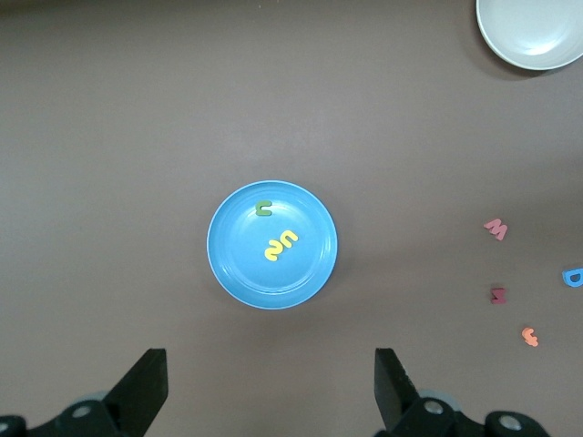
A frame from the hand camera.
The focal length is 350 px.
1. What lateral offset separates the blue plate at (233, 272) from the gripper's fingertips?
85 millimeters left
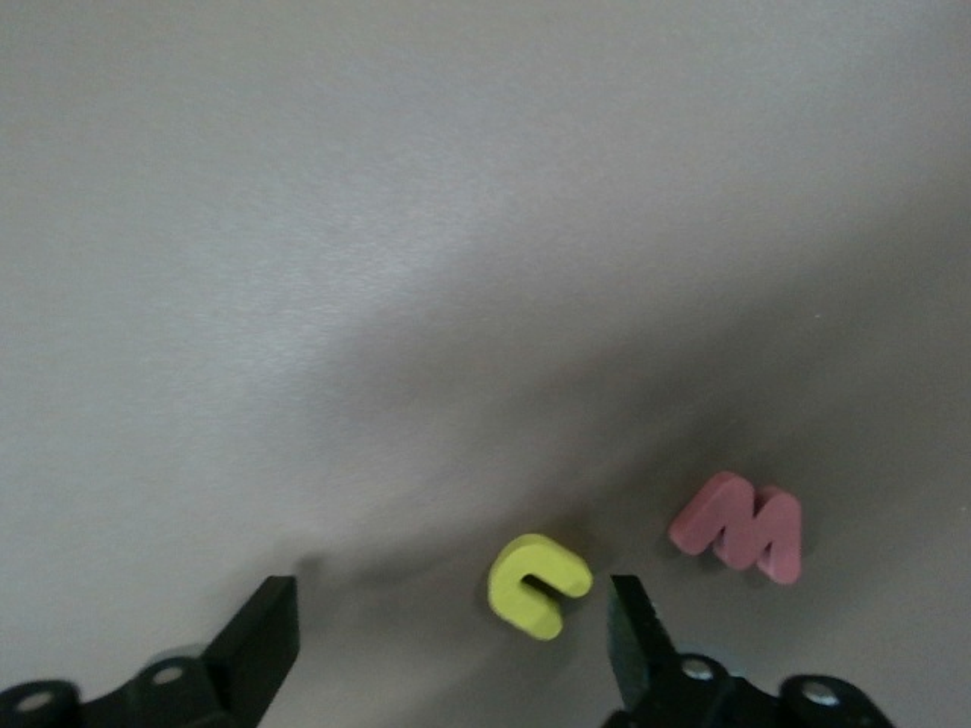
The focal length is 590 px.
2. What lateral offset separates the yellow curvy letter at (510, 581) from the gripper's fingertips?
16 millimeters right
